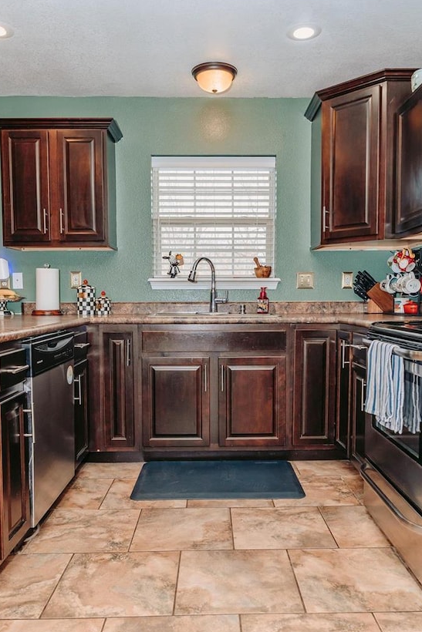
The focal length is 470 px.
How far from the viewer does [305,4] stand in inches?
94.2

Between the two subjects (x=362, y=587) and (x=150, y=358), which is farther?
(x=150, y=358)

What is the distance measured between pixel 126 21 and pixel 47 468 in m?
2.28

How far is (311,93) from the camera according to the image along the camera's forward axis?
3432mm

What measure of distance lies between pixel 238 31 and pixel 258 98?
90 cm

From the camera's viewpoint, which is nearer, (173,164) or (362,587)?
(362,587)

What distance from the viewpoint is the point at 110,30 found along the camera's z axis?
8.65ft

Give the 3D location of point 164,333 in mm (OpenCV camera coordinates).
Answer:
(-286, 109, 2951)

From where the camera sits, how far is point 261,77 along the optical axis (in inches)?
125

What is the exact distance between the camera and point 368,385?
6.72ft

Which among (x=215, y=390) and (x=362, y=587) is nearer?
(x=362, y=587)

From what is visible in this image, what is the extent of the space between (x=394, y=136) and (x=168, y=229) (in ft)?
5.41

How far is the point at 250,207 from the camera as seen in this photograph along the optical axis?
3571mm

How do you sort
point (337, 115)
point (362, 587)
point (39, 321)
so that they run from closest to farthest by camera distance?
point (362, 587) → point (39, 321) → point (337, 115)

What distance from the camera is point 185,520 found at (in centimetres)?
222

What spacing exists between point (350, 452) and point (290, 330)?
0.81 metres

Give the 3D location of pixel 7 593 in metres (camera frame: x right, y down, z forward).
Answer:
(-0.72, 0.98, 1.67)

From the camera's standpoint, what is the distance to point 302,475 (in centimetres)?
279

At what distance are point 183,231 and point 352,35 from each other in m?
1.63

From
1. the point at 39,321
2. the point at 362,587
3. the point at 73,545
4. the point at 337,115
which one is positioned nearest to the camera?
the point at 362,587

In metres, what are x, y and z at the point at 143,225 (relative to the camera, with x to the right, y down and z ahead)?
(-0.49, -0.67, 3.55)

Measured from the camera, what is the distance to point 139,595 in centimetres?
164

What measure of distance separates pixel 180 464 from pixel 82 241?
161cm
